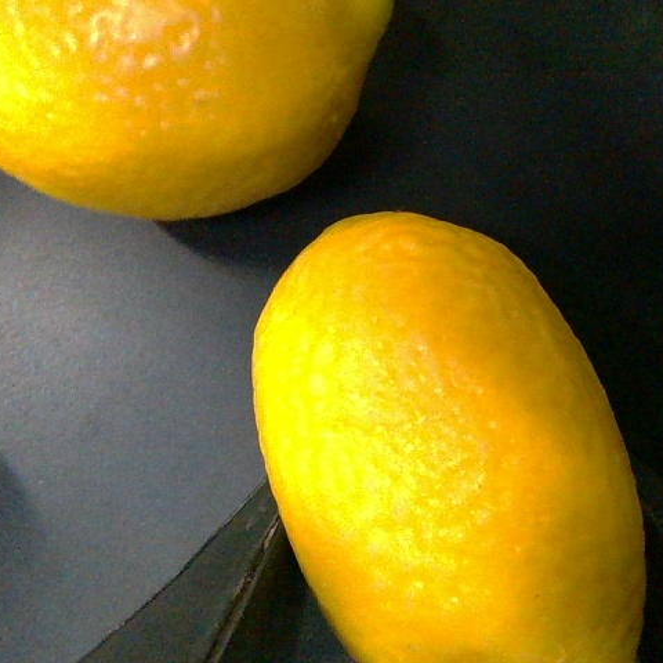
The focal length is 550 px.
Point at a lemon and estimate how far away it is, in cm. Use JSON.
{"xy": [452, 477], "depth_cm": 6.2}
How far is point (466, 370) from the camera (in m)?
0.06
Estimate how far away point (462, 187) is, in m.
0.14
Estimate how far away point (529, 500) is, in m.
0.06
